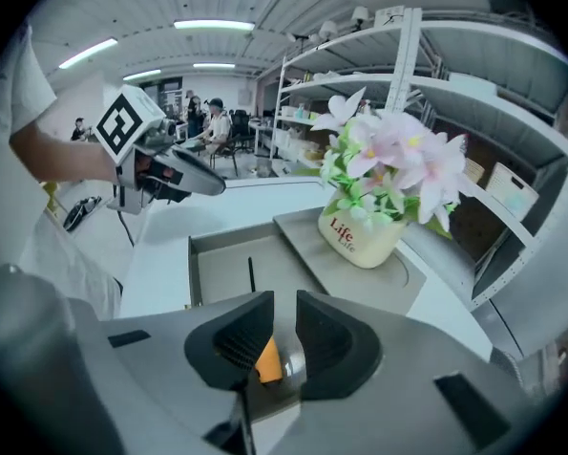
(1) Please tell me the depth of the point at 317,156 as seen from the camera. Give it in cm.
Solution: 148.3
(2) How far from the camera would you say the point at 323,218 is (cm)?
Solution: 22.5
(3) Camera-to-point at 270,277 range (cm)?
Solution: 21.1
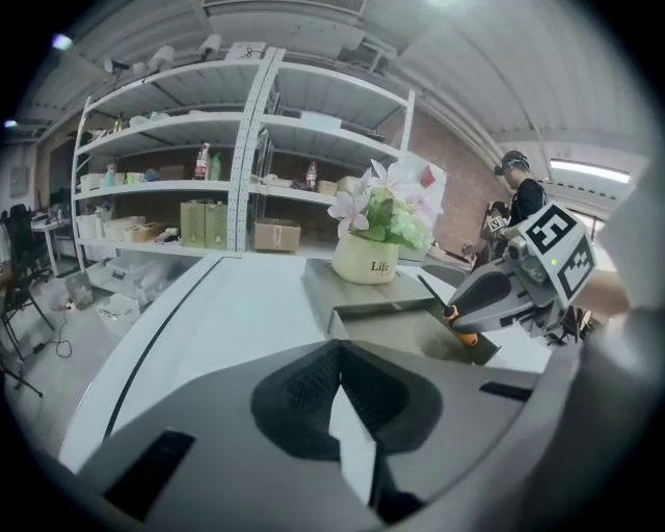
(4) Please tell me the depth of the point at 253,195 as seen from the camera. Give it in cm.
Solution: 127.3
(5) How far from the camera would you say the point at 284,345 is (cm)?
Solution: 17.7
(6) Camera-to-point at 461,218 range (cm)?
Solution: 211.4
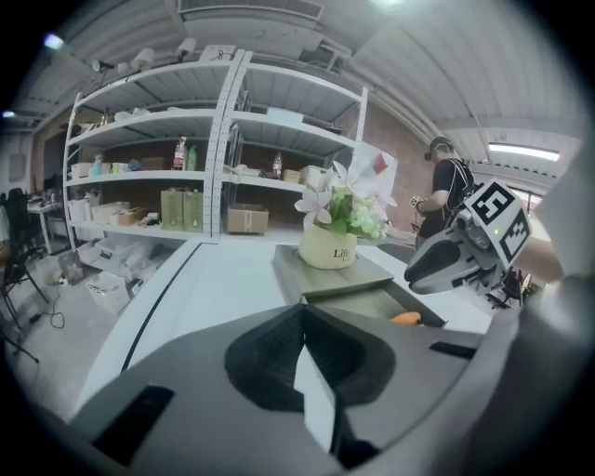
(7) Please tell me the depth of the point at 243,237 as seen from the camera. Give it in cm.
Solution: 95.0
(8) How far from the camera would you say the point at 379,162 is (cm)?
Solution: 107.1
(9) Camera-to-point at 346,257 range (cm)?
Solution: 27.4
